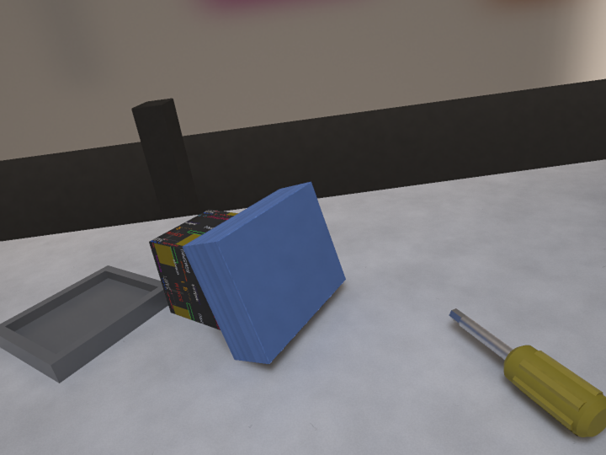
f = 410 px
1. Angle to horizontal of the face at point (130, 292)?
0°
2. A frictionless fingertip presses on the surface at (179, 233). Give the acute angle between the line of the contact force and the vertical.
0°
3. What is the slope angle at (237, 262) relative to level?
75°
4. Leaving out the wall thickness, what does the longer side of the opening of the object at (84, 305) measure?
9 centimetres
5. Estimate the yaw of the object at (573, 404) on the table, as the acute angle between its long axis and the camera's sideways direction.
67°
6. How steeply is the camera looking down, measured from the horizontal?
24°
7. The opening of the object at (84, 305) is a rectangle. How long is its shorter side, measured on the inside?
8 centimetres
